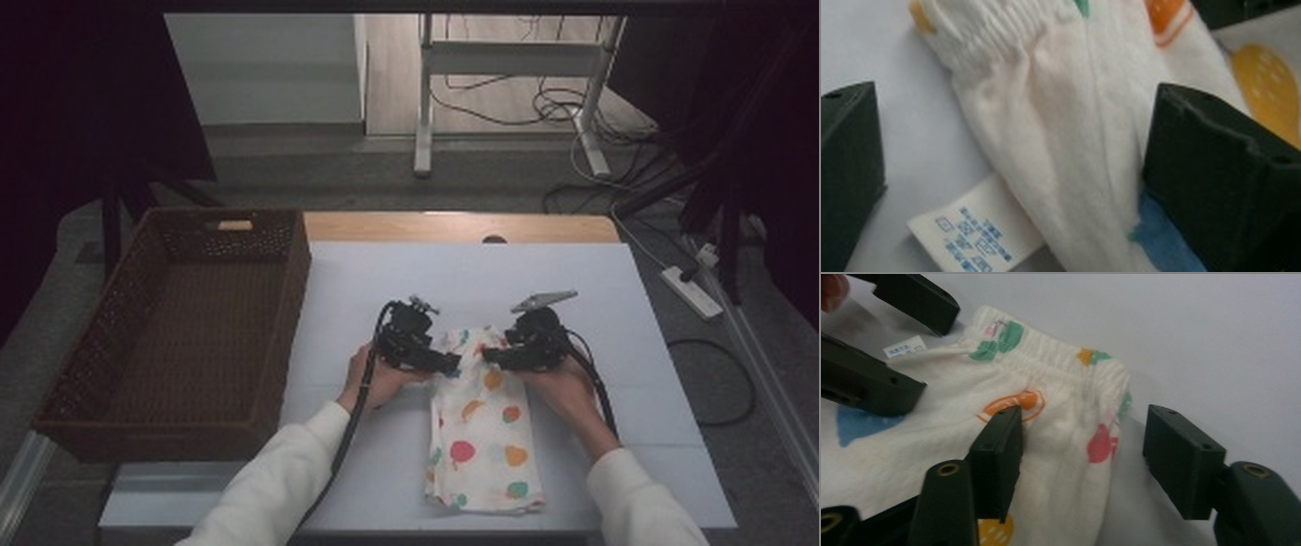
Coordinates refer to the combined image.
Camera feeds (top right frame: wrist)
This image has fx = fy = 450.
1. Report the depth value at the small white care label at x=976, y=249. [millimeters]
About 103 millimeters
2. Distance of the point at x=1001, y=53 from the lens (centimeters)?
About 9.6 centimeters
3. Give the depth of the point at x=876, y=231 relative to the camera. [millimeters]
About 95 millimeters
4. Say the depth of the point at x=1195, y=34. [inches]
About 4.5 inches
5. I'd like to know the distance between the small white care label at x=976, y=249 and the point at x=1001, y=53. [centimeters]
About 4.5 centimeters
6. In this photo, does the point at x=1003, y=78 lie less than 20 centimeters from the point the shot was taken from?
Yes
